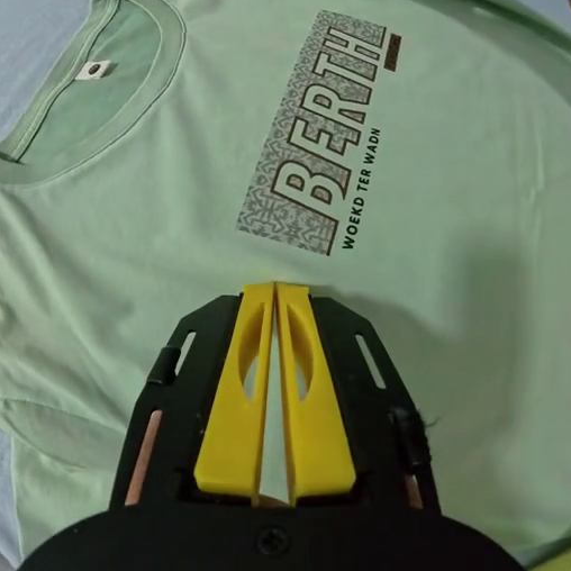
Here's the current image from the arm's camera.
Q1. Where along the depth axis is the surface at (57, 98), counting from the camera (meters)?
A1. I'd estimate 0.18 meters.

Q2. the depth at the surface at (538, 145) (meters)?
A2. About 0.20 meters from the camera.

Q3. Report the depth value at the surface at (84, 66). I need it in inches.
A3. 7 inches, roughly.

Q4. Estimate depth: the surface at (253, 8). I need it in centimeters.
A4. Close to 20 centimeters.

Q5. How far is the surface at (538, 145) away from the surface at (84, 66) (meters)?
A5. 0.38 meters or so.

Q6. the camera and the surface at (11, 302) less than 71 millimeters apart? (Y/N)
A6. N

